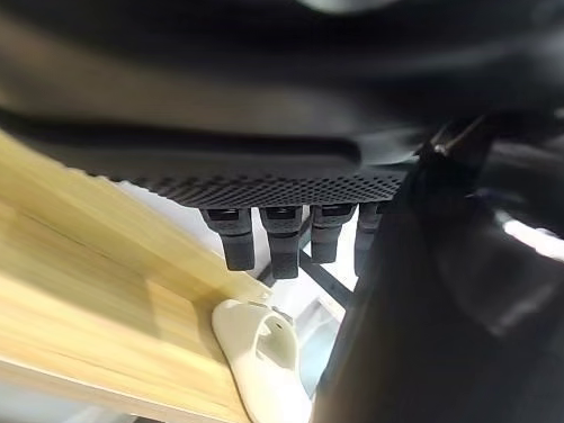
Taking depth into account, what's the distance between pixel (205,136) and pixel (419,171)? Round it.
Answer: 4 cm
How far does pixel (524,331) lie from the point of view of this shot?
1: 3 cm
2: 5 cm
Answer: 2
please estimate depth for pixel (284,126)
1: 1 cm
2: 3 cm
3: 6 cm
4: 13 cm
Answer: 3
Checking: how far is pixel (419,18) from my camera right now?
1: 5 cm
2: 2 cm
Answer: 1
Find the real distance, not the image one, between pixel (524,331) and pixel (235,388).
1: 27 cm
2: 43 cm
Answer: 2
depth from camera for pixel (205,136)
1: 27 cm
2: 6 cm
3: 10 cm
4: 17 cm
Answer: 2
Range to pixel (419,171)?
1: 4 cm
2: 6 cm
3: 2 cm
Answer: 2
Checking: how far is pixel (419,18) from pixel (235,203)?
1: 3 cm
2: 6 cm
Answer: 2
